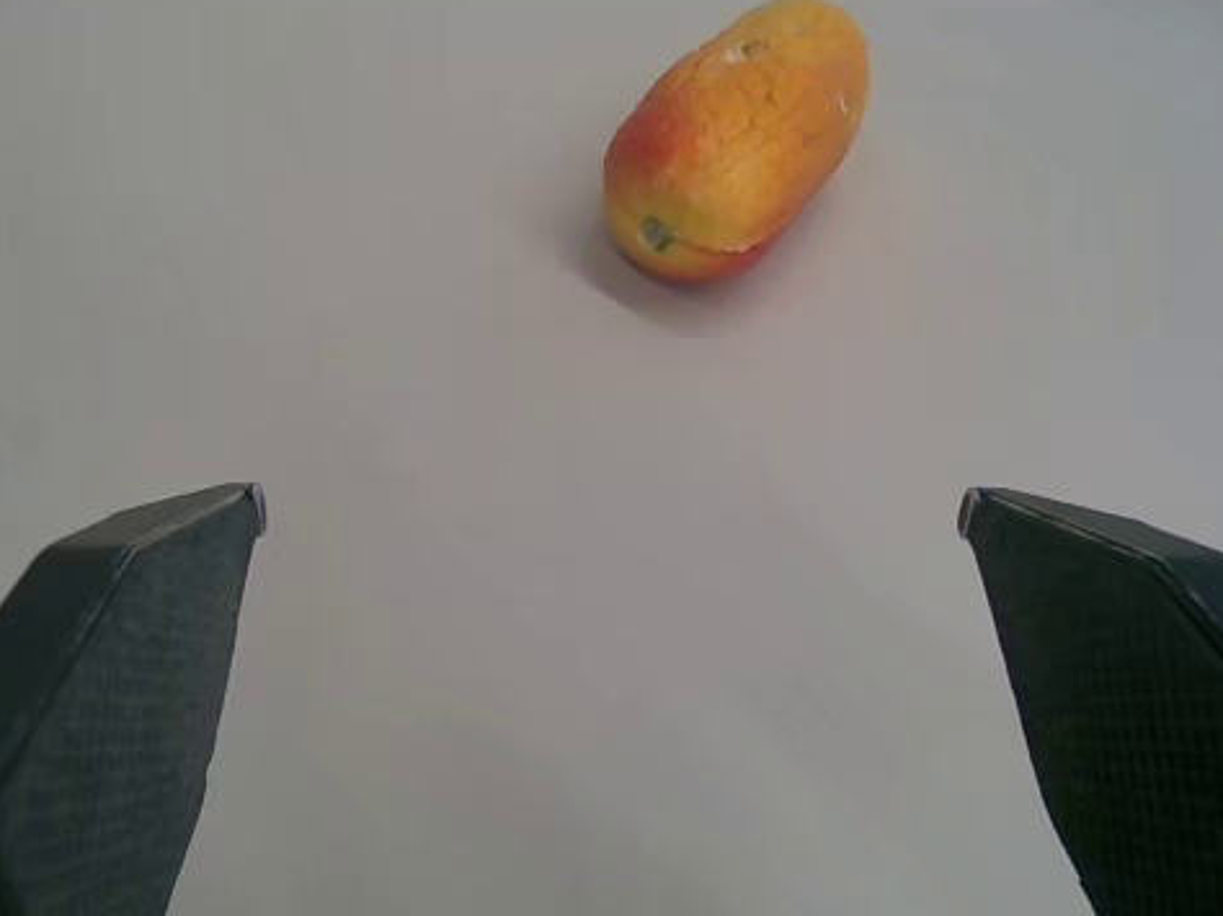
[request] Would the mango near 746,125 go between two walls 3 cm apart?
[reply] No.
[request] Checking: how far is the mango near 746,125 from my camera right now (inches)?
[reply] 9.4
